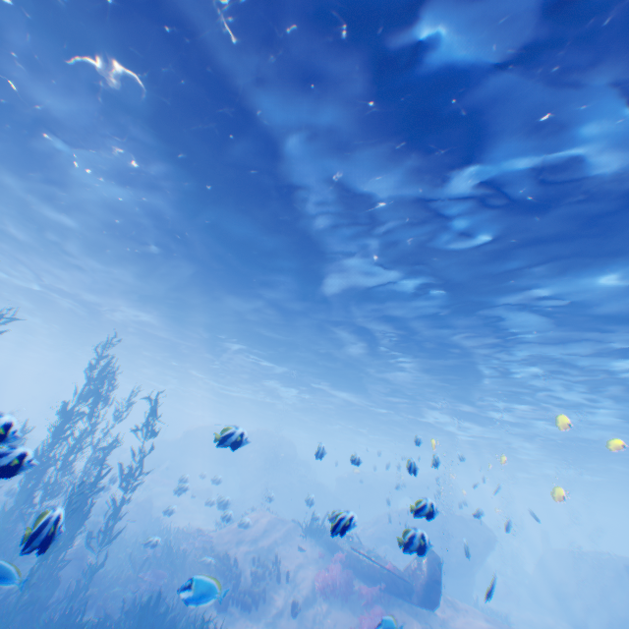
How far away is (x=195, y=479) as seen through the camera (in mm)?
36562

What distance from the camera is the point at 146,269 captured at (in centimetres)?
1545

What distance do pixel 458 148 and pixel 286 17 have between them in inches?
170

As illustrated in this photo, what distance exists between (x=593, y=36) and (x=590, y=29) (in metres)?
0.13

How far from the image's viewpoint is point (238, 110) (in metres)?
7.42

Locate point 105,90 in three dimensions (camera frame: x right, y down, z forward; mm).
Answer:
(-5136, -5499, 7734)

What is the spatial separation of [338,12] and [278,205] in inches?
194

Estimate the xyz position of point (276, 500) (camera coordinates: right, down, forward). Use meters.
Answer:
(-3.93, 19.34, 32.66)

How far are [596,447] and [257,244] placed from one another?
3032 centimetres

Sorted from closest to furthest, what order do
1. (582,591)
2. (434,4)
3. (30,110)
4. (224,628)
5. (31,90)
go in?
1. (434,4)
2. (31,90)
3. (30,110)
4. (224,628)
5. (582,591)

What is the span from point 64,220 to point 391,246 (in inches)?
531

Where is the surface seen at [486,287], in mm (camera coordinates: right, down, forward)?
(5973, -941, 10953)

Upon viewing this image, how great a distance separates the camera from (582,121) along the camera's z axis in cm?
608

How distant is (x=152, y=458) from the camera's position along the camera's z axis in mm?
36031

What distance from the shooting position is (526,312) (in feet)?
38.2

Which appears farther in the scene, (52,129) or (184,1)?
(52,129)

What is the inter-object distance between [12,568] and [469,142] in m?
11.3

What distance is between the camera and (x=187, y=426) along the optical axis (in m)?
38.7

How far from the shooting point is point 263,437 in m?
37.4

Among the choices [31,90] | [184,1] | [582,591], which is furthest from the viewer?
[582,591]

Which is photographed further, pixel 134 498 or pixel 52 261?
pixel 134 498

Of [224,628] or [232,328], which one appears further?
[232,328]

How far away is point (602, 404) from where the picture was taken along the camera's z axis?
17266 mm
